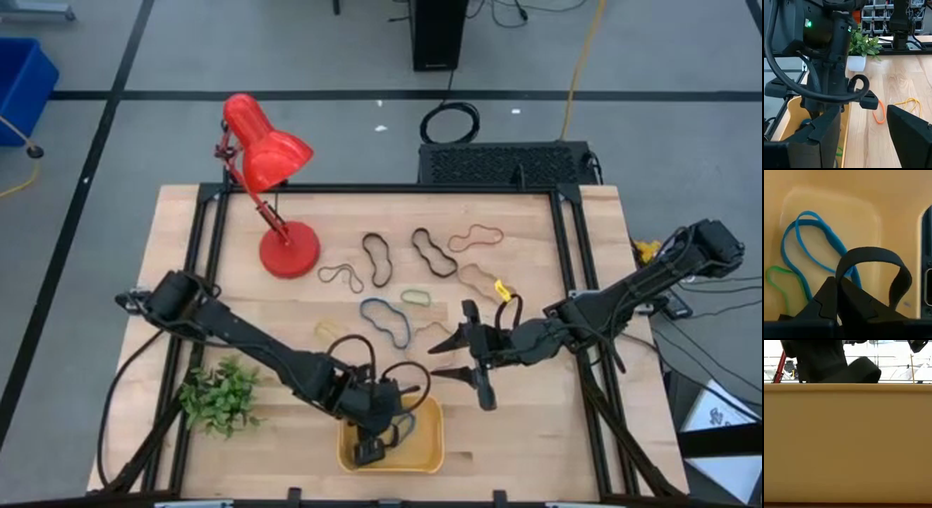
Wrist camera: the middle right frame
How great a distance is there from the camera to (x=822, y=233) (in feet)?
0.579

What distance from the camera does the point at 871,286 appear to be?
0.622ft

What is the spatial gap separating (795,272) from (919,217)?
4.88 inches

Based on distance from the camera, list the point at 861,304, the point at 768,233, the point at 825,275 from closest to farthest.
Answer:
1. the point at 861,304
2. the point at 768,233
3. the point at 825,275

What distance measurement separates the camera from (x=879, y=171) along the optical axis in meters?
0.156

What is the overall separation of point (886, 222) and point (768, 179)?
12.8 cm

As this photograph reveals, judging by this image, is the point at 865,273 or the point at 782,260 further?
the point at 865,273

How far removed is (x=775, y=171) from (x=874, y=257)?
0.095 metres

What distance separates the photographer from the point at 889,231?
190 millimetres

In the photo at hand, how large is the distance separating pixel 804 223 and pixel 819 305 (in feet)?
0.382

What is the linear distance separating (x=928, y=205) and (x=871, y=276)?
8.5 centimetres

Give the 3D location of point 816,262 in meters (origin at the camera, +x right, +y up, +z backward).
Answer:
(-0.031, -0.009, -0.169)

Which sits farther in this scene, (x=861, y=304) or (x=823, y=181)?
(x=823, y=181)

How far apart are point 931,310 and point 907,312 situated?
0.067 meters

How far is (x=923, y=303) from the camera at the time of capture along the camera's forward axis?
0.698 feet

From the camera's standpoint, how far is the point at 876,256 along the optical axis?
4.08 inches

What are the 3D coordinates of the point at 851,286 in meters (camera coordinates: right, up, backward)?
(0.002, -0.017, -0.091)

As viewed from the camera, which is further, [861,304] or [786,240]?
[786,240]

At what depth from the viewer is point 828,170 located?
15.3 cm

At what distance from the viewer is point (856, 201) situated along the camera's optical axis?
19.2cm

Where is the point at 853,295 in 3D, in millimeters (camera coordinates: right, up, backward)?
(2, -19, -79)

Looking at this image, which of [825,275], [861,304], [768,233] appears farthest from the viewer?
[825,275]

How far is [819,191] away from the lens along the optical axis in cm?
17.5
